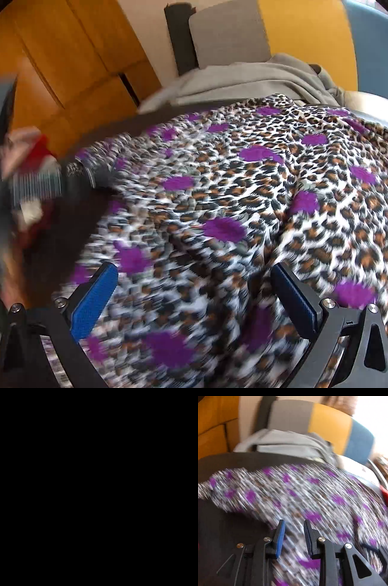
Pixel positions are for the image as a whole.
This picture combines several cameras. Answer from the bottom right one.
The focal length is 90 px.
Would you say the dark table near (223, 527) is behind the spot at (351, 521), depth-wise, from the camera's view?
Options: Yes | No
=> No
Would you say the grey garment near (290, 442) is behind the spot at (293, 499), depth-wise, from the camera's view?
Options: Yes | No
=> Yes
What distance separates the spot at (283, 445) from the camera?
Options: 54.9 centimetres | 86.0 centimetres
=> 54.9 centimetres
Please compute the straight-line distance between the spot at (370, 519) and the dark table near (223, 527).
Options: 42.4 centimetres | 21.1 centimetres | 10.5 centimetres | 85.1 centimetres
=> 42.4 centimetres
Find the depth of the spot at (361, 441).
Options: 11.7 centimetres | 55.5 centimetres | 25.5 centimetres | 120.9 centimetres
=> 55.5 centimetres
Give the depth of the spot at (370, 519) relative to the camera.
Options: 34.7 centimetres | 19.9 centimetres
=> 19.9 centimetres
